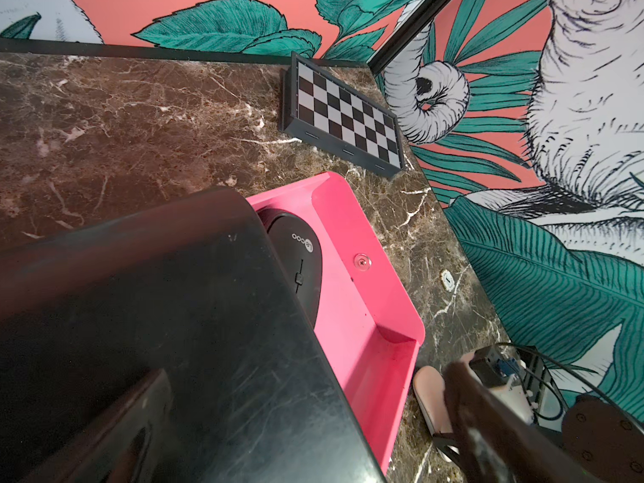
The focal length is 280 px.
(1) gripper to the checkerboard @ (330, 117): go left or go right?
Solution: right
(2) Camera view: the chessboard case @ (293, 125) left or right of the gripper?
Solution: left
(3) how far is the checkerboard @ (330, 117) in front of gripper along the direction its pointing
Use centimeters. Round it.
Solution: approx. 42 cm
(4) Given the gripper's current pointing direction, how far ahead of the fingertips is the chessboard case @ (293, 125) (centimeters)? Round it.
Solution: approx. 37 cm
